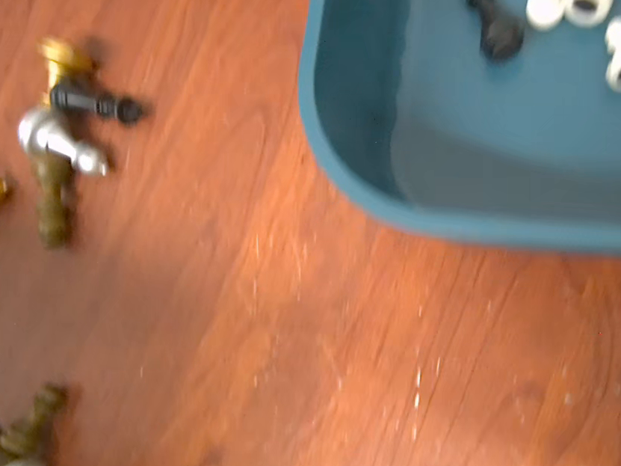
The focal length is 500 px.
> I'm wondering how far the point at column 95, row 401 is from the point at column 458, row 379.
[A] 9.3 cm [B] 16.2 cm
[B] 16.2 cm
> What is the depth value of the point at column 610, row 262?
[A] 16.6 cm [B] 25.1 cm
[A] 16.6 cm
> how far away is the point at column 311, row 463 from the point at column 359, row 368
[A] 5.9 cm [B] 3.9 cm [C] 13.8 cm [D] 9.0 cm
[B] 3.9 cm
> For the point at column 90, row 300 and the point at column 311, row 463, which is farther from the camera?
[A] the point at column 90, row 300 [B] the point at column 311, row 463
[A] the point at column 90, row 300
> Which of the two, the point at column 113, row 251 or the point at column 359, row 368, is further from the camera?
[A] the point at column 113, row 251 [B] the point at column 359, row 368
[A] the point at column 113, row 251
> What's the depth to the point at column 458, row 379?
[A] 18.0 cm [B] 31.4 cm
[A] 18.0 cm
